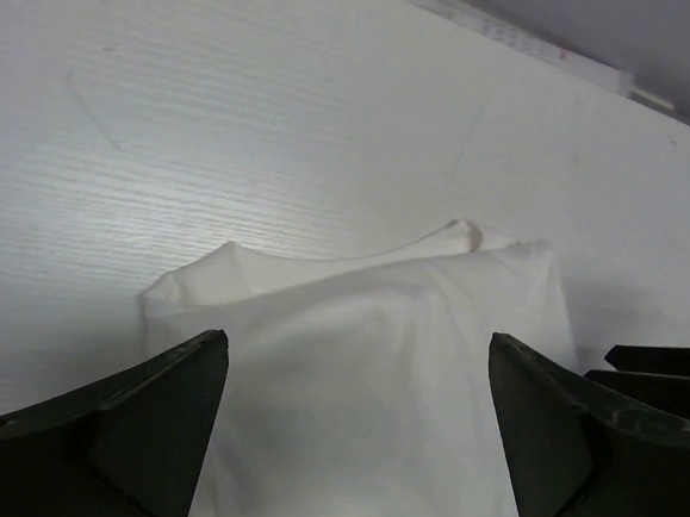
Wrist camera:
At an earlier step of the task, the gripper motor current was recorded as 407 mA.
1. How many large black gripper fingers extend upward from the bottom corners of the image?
Two fingers.
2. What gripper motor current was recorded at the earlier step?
The recorded gripper motor current was 407 mA.
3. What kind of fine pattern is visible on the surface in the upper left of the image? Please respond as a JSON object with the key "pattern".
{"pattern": "fine parallel lines"}
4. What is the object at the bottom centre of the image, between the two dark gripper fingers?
It is a piece of white fabric with a folded upper edge.
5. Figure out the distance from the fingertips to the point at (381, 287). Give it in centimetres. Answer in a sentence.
The Euclidean distance from the gripper fingertips to the point at (381, 287) is 13.9 cm.
